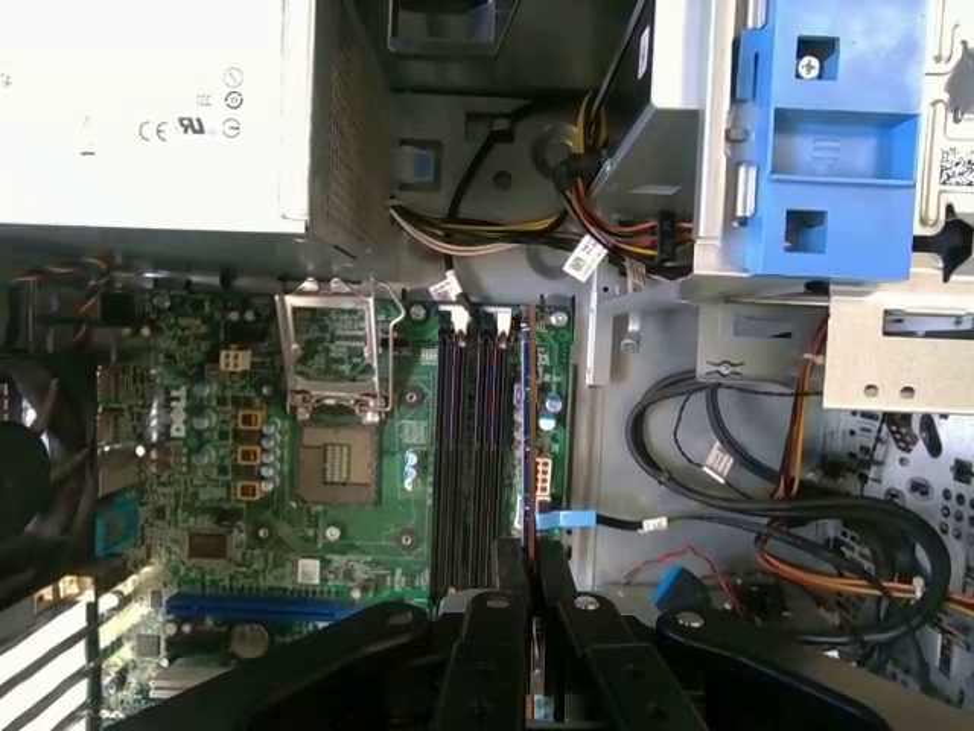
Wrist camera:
In reality, the CPU socket at (334, 457) is 4 cm wide.
The picture puts the CPU socket at (334, 457) at a depth of 31 cm.
Along the camera's viewing axis, the blue drive bracket at (821, 137) is 16 cm out.
The grey power supply at (152, 105) is at a depth of 16 cm.
